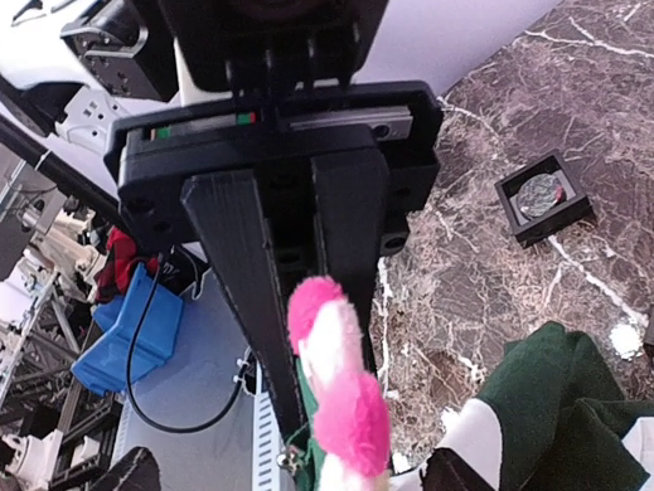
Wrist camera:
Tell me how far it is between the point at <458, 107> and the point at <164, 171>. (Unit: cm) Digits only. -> 49.0
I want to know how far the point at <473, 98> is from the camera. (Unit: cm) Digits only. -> 50.7
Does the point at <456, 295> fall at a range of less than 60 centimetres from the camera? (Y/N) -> Y
